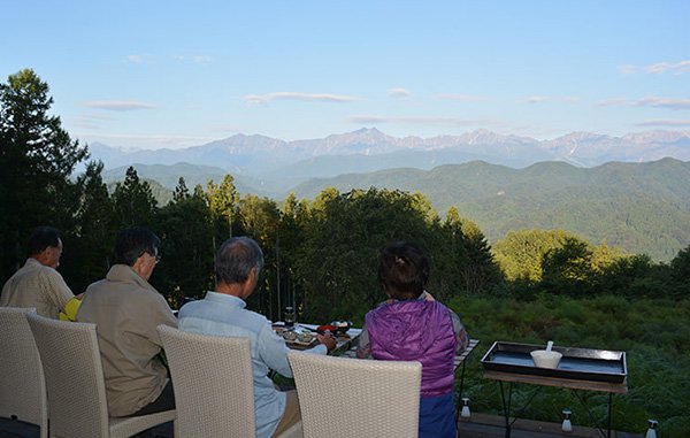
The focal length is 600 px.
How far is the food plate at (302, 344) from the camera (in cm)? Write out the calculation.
Edges: (286, 344), (317, 344)
Real size: about 14.1 cm
Size in pixels = 317 - 286 = 31 px
Distance = focal length * real size / size in pixels = 600 * 14.1 / 31 = 272.9 cm
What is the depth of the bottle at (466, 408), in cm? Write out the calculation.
Edges: (465, 397), (465, 417)
Real size: about 12.4 cm
Size in pixels = 417 - 397 = 20 px
Distance = focal length * real size / size in pixels = 600 * 12.4 / 20 = 372.0 cm
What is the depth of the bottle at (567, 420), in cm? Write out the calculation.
Edges: (567, 409), (566, 432)
Real size: about 13.0 cm
Size in pixels = sqrt((567 - 566)^2 + (432 - 409)^2) = 23 px
Distance = focal length * real size / size in pixels = 600 * 13.0 / 23 = 339.1 cm
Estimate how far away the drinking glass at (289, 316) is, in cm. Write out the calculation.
Edges: (289, 306), (289, 326)
Real size: about 10.6 cm
Size in pixels = 326 - 306 = 20 px
Distance = focal length * real size / size in pixels = 600 * 10.6 / 20 = 318.0 cm
